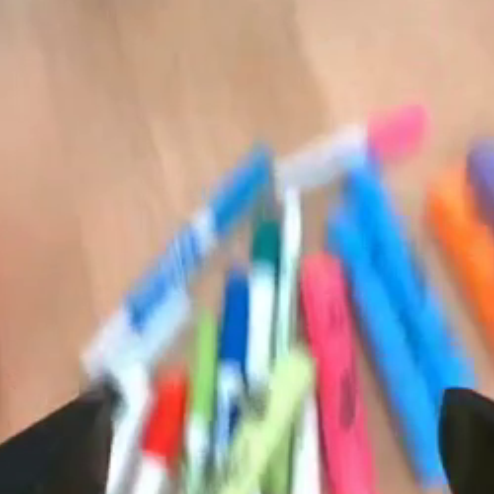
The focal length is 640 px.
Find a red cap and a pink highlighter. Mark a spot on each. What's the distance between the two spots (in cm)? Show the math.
Red cap: pixel (163, 433), depth ≈ 25.8 cm
Pink highlighter: pixel (327, 301), depth ≈ 27.2 cm
Difference across the image ≈ 8.7 cm
Depth difference = 27.2 - 25.8 = 1.4 cm
Straight-line distance = √(difference across the image² + depth difference²) = √(8.7² + 1.4²) = 8.8 cm
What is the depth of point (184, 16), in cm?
35.6
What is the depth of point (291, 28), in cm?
35.3
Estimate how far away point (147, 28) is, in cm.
35.2
